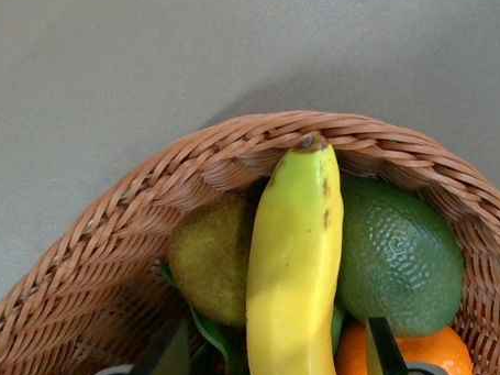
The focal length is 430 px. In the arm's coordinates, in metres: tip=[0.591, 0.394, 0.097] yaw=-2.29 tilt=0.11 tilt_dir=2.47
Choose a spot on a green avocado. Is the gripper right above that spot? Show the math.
Green avocado: at (395, 256)
Spot straight below the gripper: (277, 325)
Gap right in the image ≈ 0.050 m
Gap up in the image ≈ 0.022 m
Image right, in the arm's axes = (cos(yaw), sin(yaw)) = (cos(-2.29), sin(-2.29)) = (-0.659, -0.752)
Image up, in the arm's axes = (-sin(yaw), cos(yaw)) = (0.752, -0.659)
Move = gap right × image right + gap up × image up = 0.050 × (-0.659, -0.752) + 0.022 × (0.752, -0.659) = (-0.016, -0.052) m
New position = tip + move = (0.591, 0.394) + (-0.016, -0.052) = (0.575, 0.342) m
Distance to move = √((-0.016)² + (-0.052)²) = 0.054 m
Lined up (within 0.02 m)? 0.054 ≥ 0.02, so no
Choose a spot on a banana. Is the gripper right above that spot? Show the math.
Banana: at (297, 288)
Spot straight below the gripper: (277, 325)
Gap right in the image ≈ 0.008 m
Gap up in the image ≈ 0.016 m
Image right, in the arm's axes = (cos(yaw), sin(yaw)) = (cos(-2.29), sin(-2.29)) = (-0.659, -0.752)
Image up, in the arm's axes = (-sin(yaw), cos(yaw)) = (0.752, -0.659)
Move = gap right × image right + gap up × image up = 0.008 × (-0.659, -0.752) + 0.016 × (0.752, -0.659) = (0.007, -0.017) m
New position = tip + move = (0.591, 0.394) + (0.007, -0.017) = (0.598, 0.377) m
Distance to move = √(0.007² + (-0.017)²) = 0.018 m
Lined up (within 0.02 m)? 0.018 < 0.02, so yes
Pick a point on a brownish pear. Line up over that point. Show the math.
Brownish pear: at (214, 261)
Spot straight below the gripper: (277, 325)
Gap right in the image ≈ -0.029 m
Gap up in the image ≈ 0.015 m
Image right, in the arm's axes = (cos(yaw), sin(yaw)) = (cos(-2.29), sin(-2.29)) = (-0.659, -0.752)
Image up, in the arm's axes = (-sin(yaw), cos(yaw)) = (0.752, -0.659)
Move = gap right × image right + gap up × image up = -0.029 × (-0.659, -0.752) + 0.015 × (0.752, -0.659) = (0.030, 0.012) m
New position = tip + move = (0.591, 0.394) + (0.030, 0.012) = (0.621, 0.406) m
Distance to move = √(0.030² + 0.012²) = 0.032 m
Lined up to begin with (within 0.02 m)? 0.032 ≥ 0.02, so no
